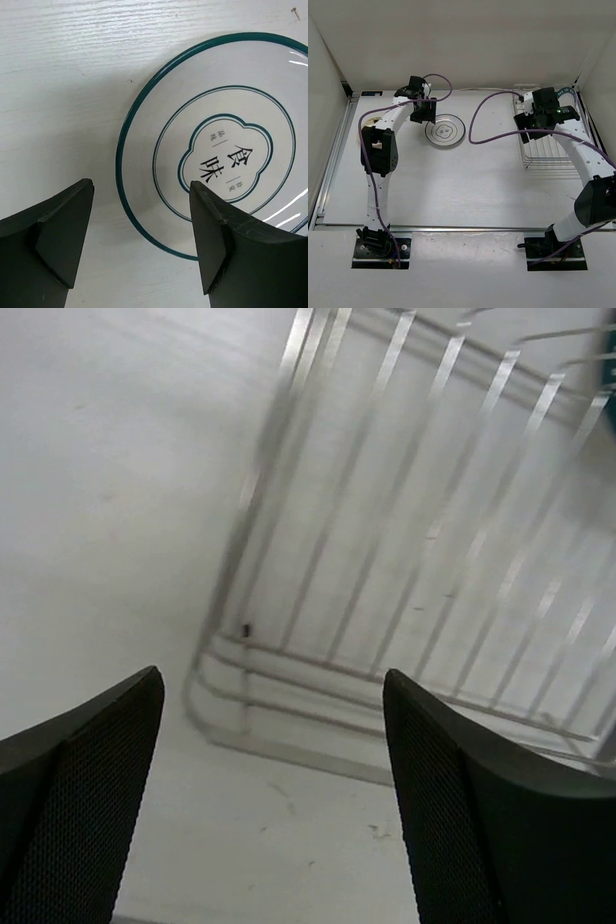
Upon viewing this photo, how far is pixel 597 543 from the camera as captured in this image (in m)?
0.341

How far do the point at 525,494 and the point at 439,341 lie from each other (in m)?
0.107

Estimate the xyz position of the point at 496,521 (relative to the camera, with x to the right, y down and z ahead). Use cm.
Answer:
(12.0, -6.0, 32.4)

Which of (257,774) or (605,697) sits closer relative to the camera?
(257,774)

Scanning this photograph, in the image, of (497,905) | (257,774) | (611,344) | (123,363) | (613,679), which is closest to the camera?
(497,905)

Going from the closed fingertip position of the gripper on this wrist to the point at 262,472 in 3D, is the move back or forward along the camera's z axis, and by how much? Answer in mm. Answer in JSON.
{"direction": "forward", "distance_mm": 142}

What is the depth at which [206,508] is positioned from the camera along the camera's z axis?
29.2 centimetres

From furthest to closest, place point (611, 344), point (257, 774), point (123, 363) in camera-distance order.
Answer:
1. point (257, 774)
2. point (611, 344)
3. point (123, 363)

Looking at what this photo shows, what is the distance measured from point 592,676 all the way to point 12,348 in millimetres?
422

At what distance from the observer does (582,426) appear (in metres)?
0.314

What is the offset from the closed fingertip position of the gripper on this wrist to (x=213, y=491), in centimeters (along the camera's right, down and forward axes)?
(-4.4, -9.1, 14.1)

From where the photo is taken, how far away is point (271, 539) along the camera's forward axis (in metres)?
0.304

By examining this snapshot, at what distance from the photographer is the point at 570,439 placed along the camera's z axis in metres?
0.315

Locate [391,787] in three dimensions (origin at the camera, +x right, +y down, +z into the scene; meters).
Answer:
(0.063, 0.128, 0.375)

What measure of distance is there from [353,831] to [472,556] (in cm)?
22.2

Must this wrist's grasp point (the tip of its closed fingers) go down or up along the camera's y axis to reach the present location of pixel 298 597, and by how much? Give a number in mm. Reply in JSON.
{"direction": "up", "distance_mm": 31}

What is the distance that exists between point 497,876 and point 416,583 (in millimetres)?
269

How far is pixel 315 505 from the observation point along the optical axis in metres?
0.302

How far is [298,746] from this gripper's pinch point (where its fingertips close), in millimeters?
214

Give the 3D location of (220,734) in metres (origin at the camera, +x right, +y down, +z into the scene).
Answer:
(-0.060, 0.080, 0.338)

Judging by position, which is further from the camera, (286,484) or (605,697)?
(605,697)

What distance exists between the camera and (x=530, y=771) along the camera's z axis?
0.249 ft

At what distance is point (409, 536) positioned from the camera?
0.317 meters

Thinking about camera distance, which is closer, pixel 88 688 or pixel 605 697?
pixel 88 688

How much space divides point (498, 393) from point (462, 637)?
15.3 centimetres

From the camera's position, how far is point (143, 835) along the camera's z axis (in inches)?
13.88

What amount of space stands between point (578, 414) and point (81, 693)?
354mm
